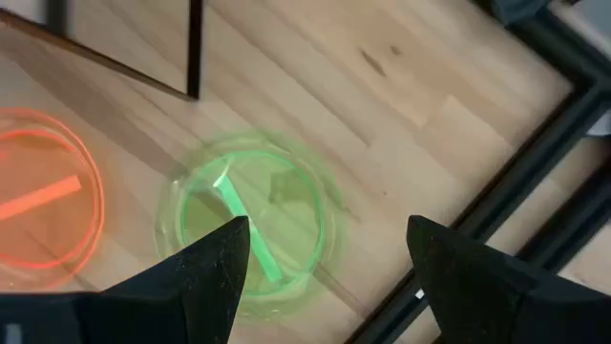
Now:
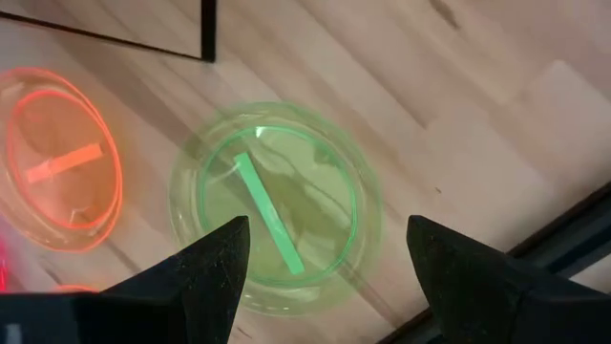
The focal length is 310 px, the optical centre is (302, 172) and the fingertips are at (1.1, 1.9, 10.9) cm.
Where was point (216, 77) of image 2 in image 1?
[199, 113]
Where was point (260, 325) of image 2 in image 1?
[238, 331]
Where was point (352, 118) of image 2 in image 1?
[313, 140]
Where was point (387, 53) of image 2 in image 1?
[336, 92]
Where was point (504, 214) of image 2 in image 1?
[433, 206]
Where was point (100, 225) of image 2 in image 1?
[73, 259]
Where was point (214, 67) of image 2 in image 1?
[198, 104]
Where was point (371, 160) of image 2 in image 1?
[331, 172]
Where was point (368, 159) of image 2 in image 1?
[328, 172]
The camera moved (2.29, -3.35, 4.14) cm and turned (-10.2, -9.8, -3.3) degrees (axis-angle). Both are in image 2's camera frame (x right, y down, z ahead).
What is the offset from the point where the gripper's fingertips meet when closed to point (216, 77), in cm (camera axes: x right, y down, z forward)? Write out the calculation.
Same point in image 1: (199, 113)
Lens distortion: small
Corrected for the turn = (199, 113) rotated by (10.2, 9.8, 3.3) degrees = (257, 52)
Parallax in x = 257 - 216 = 41 px
Pixels from centre = 257 - 302 = -45 px
Depth = (focal length · move right - pixels from centre · move ahead) / parallax = (310 · 2.29 - (-45) · 4.14) / 41 = (709.9 - (-186.3)) / 41 = 896.2 / 41 = 21.9 cm
Right of the camera = (x - centre x) · depth / focal length = (216 - 302) · 21.9 / 310 = -6.1 cm
Down from the camera = (y - centre y) · depth / focal length = (77 - 172) · 21.9 / 310 = -6.7 cm
Offset = (right, down, depth) - fingertips = (-6.1, -6.7, 21.9) - (1.1, 1.9, 10.9) = (-7.2, -8.6, 11.0) cm
Would closing now pinch that exact spot? no
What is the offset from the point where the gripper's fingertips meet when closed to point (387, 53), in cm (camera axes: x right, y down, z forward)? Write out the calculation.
Same point in image 1: (336, 92)
Lens distortion: small
Corrected for the turn = (336, 92) rotated by (10.2, 9.8, 3.3) degrees = (402, 29)
Parallax in y = 29 - 53 = -24 px
Pixels from centre = 29 - 172 = -143 px
Depth = (focal length · move down - pixels from centre · move ahead) / parallax = (310 · (-3.35) - (-143) · 4.14) / (-24) = (-1038.5 - (-592.02)) / (-24) = -446.48 / (-24) = 18.6 cm
Right of the camera = (x - centre x) · depth / focal length = (387 - 302) · 18.6 / 310 = 5.1 cm
Down from the camera = (y - centre y) · depth / focal length = (53 - 172) · 18.6 / 310 = -7.1 cm
Offset = (right, down, depth) - fingertips = (5.1, -7.1, 18.6) - (1.1, 1.9, 10.9) = (4.0, -9.0, 7.7) cm
Would closing now pinch that exact spot? no
